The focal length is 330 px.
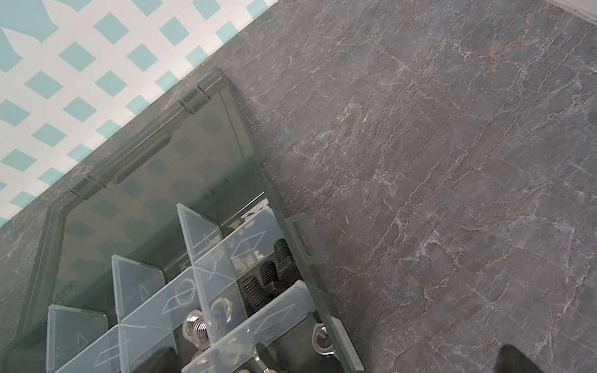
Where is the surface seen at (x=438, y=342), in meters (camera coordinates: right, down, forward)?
(0.094, 0.098, 0.212)

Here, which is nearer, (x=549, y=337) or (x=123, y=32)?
(x=549, y=337)

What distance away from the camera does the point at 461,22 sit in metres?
0.314

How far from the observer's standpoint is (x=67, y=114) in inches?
21.19

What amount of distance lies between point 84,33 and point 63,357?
379mm

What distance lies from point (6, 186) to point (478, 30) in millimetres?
701

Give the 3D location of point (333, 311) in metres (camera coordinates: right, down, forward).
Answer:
(0.025, 0.081, 0.227)

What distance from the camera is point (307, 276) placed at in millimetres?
226

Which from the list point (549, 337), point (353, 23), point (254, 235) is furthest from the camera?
point (353, 23)

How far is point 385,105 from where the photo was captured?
0.316 metres

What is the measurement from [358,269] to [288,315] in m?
0.063

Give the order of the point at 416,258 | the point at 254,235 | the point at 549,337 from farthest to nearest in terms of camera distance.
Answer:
the point at 254,235
the point at 416,258
the point at 549,337

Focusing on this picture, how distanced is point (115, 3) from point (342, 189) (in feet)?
1.304

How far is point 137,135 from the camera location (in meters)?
0.485

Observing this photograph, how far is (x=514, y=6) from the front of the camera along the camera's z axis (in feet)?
0.957

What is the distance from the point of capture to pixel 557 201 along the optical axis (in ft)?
0.687

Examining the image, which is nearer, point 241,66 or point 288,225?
point 288,225

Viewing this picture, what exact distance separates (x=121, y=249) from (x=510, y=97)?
1.417ft

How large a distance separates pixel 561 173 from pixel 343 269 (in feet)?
0.575

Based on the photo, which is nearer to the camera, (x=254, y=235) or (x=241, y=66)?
(x=254, y=235)

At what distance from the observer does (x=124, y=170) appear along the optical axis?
47.4 centimetres

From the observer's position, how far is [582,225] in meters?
0.197

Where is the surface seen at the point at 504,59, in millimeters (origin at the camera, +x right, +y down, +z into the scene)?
(186, -107, 274)
